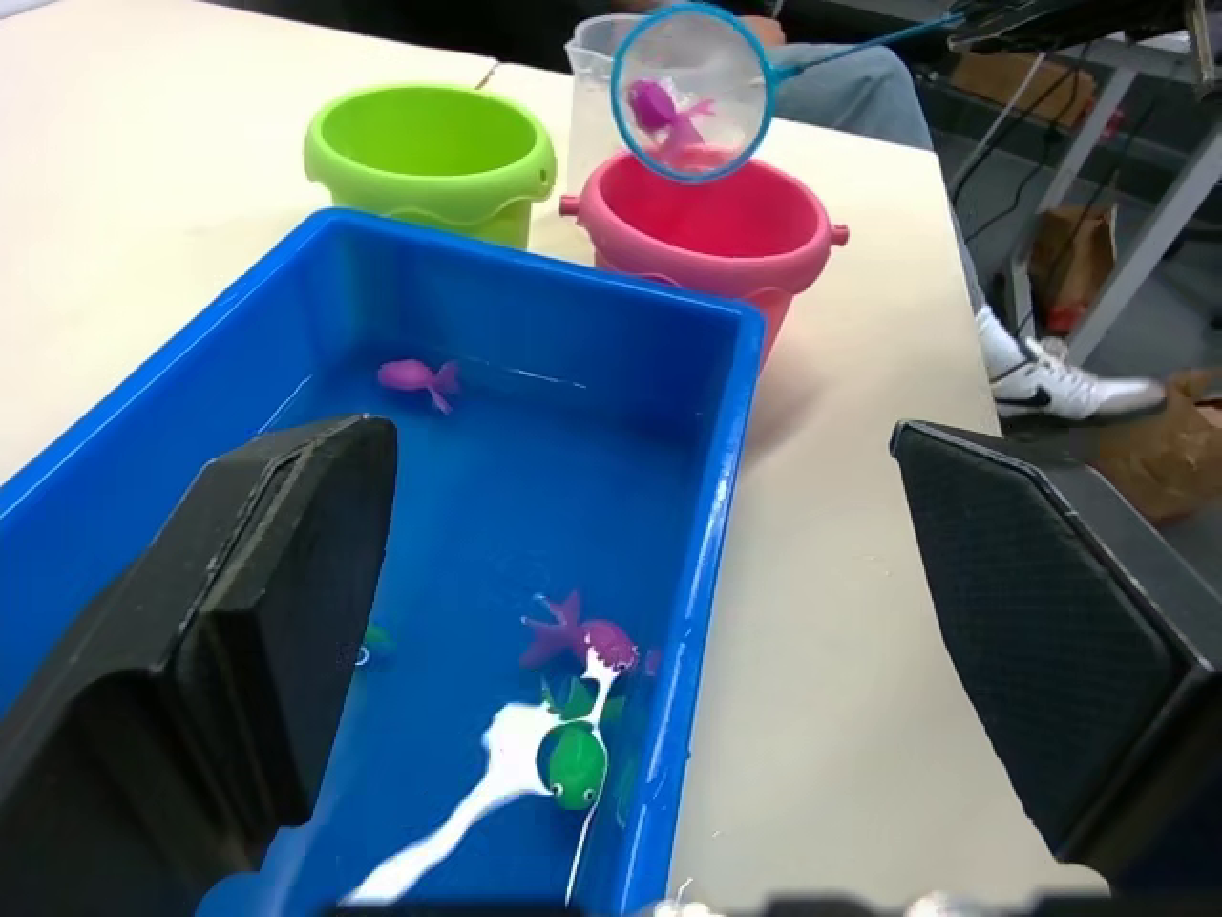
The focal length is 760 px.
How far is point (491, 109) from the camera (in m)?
0.409
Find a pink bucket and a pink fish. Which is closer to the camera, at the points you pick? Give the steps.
Pink bucket: at (749, 234), depth ≈ 40.0 cm
Pink fish: at (405, 373), depth ≈ 34.8 cm
Compare the depths: 34.8 < 40.0
Answer: pink fish
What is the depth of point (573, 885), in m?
0.215
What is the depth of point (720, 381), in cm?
31.6
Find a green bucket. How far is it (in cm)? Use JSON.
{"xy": [447, 157], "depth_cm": 41.7}
